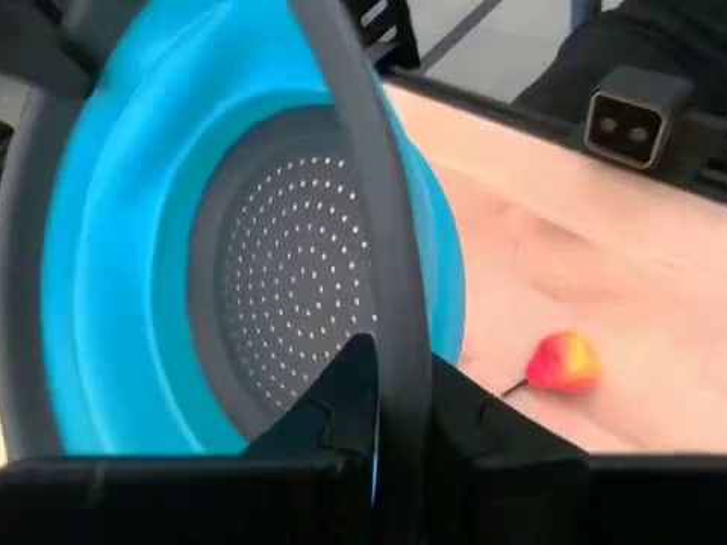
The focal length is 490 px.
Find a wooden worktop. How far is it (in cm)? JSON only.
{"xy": [667, 303], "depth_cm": 26.3}
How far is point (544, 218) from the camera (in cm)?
31.7
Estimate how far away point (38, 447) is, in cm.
16.7
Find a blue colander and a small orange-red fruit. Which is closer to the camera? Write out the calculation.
Blue colander: pixel (229, 259), depth ≈ 16.6 cm
Small orange-red fruit: pixel (562, 364), depth ≈ 26.2 cm
Compare the depths: 16.6 < 26.2
Closer: blue colander
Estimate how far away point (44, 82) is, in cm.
16.2
